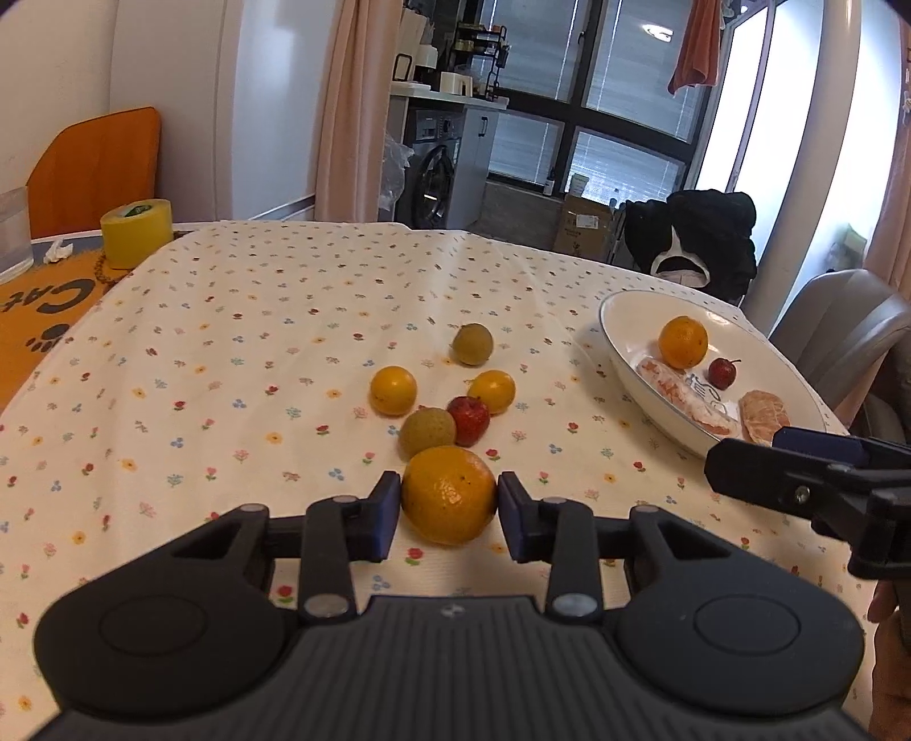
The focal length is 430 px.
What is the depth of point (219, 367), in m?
0.224
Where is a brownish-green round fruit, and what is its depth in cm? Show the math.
Location: (428, 428)
Edges: (398, 439), (454, 420)
Size in the image = √((454 − 398)² + (439 − 420)²) = 59 px
Real size ≈ 2.7 cm
Depth = focal length × real size ÷ size in the image = 430 × 2.7 ÷ 59 = 19.7 cm
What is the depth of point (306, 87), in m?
0.799
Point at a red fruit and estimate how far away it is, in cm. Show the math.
Location: (470, 412)
Edges: (464, 396), (476, 441)
Size in the image = √((476 − 464)² + (441 − 396)²) = 47 px
Real size ≈ 2.3 cm
Depth = focal length × real size ÷ size in the image = 430 × 2.3 ÷ 47 = 21.0 cm
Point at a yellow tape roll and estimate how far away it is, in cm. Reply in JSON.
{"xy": [134, 229], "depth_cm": 29.9}
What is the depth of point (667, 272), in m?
1.060
